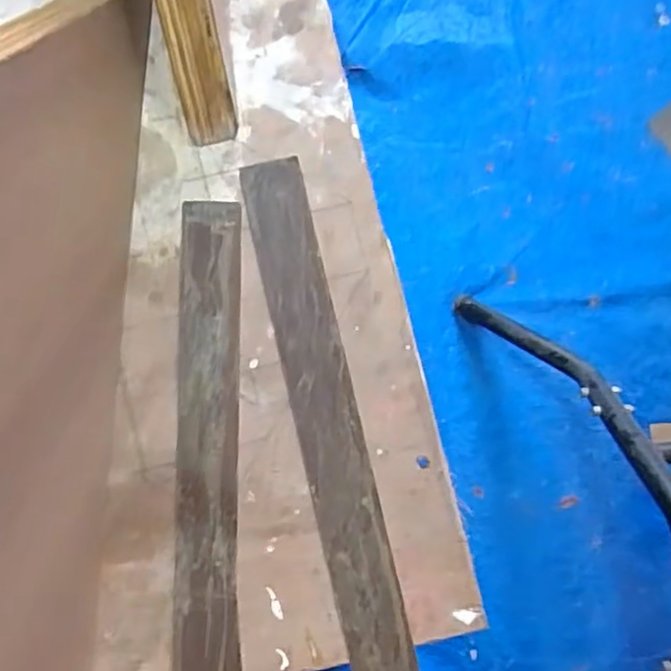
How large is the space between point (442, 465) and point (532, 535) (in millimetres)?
636

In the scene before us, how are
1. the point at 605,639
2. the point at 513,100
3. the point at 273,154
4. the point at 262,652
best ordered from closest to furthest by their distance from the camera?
the point at 262,652 → the point at 273,154 → the point at 605,639 → the point at 513,100

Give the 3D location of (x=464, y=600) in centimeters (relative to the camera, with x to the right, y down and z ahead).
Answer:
(9.0, 18.5, 45.2)

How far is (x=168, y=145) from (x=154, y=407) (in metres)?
0.198

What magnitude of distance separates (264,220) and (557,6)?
0.921 m

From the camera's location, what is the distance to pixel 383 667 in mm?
445

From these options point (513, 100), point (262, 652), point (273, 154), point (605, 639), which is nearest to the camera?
point (262, 652)

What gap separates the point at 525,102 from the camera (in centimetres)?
112.3

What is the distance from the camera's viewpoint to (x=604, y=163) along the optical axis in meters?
1.119

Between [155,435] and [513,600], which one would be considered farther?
[513,600]

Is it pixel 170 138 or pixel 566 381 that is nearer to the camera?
pixel 170 138

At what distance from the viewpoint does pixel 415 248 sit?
1087 mm

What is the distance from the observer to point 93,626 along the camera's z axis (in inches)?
17.80

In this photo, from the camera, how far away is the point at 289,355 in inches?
18.88

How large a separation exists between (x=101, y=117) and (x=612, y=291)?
34.49 inches

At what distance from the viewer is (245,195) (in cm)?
50.3

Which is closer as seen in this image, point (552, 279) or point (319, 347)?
point (319, 347)

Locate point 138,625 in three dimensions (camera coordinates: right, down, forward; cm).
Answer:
(-13.9, 20.4, 45.3)

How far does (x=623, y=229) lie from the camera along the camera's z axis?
1094 mm

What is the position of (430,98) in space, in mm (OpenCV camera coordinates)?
(157, -394, 1128)

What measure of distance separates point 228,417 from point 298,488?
72 millimetres

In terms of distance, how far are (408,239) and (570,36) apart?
0.451m

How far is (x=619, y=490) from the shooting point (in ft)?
3.359
